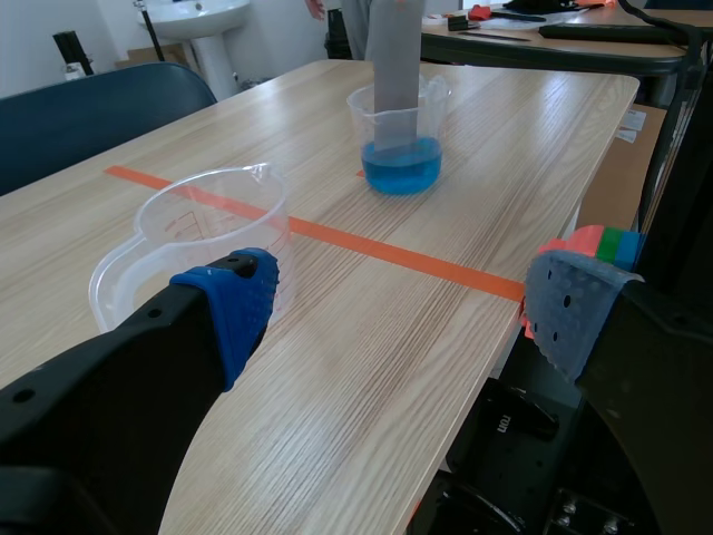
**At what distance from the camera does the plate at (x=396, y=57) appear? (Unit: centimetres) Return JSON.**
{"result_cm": 36.4}

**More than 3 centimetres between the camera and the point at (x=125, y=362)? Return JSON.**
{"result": true}

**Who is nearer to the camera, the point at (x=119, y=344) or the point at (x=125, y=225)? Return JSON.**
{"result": "point at (x=119, y=344)"}

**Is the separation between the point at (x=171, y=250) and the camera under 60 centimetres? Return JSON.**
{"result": true}

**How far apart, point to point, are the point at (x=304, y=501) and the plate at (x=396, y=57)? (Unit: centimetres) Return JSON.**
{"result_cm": 33.4}

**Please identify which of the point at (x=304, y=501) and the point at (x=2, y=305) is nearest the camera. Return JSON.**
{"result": "point at (x=304, y=501)"}

